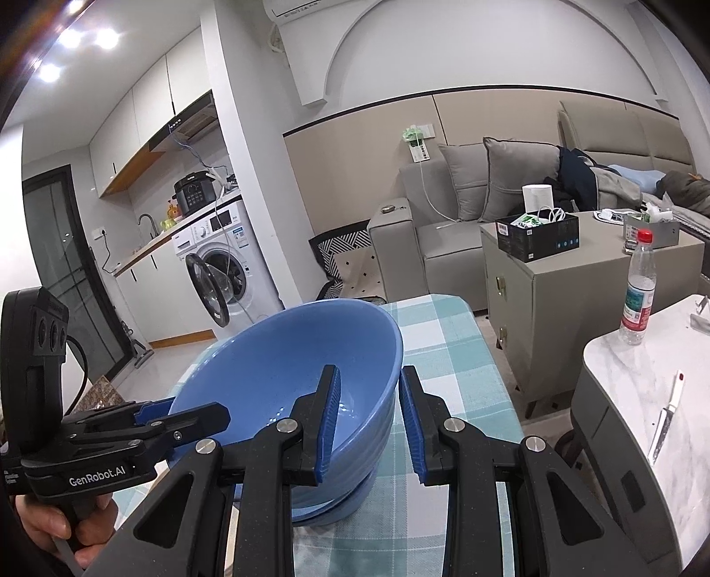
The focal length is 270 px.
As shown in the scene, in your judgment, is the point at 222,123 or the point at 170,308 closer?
the point at 222,123

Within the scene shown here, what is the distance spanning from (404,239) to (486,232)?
0.370 metres

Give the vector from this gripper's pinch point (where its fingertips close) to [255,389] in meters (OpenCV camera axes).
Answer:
(-0.095, 0.032, 0.076)

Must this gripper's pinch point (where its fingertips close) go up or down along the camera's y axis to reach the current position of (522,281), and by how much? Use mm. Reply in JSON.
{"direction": "up", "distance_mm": 92}

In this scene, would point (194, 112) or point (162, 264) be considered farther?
point (162, 264)

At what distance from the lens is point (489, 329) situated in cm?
109.9

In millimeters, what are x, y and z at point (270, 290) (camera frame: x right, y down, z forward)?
(-569, -95, 1514)

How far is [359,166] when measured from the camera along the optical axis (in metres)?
1.622

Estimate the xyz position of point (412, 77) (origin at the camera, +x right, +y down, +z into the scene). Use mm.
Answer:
(291, -1510, 1292)

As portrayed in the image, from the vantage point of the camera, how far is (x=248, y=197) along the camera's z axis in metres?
1.272

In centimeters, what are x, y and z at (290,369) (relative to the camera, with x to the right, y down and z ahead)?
(-6.5, 5.1, 21.6)

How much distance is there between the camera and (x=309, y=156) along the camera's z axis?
162.1cm

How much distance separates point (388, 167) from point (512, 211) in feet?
2.810

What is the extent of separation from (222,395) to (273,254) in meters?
1.353

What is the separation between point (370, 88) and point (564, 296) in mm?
1742

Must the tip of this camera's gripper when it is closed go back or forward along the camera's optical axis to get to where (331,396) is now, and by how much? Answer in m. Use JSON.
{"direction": "back", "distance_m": 0.029}

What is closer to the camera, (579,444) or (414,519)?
(414,519)

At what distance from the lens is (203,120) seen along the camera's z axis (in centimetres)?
135.7

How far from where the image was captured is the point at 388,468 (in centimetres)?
26.3

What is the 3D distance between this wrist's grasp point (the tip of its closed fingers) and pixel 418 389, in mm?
32

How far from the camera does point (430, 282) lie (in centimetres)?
113.4

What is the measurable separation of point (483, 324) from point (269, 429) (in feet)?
3.967

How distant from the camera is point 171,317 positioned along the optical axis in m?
1.856

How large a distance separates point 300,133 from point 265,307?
3.932ft

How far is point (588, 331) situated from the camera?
1.561ft

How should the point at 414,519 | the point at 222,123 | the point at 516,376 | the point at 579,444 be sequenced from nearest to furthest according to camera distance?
the point at 414,519, the point at 579,444, the point at 516,376, the point at 222,123

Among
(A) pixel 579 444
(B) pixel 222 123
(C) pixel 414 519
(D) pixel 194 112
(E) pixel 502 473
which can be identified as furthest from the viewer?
(D) pixel 194 112
